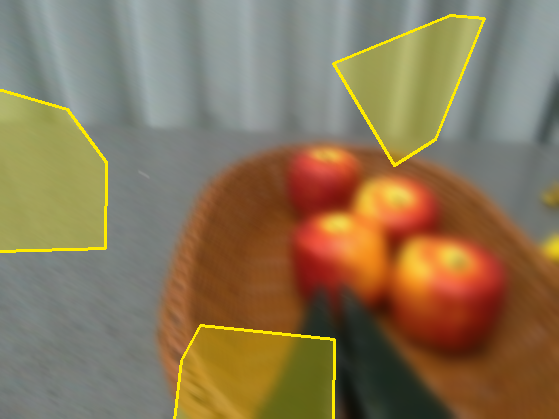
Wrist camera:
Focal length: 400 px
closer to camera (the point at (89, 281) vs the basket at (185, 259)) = The basket at (185, 259).
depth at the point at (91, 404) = 23.9 centimeters.
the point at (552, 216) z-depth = 42.9 centimeters.
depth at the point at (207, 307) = 24.5 centimeters.
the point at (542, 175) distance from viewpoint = 52.0 centimeters.
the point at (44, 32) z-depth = 63.0 centimeters.
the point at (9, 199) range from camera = 45.8 centimeters.
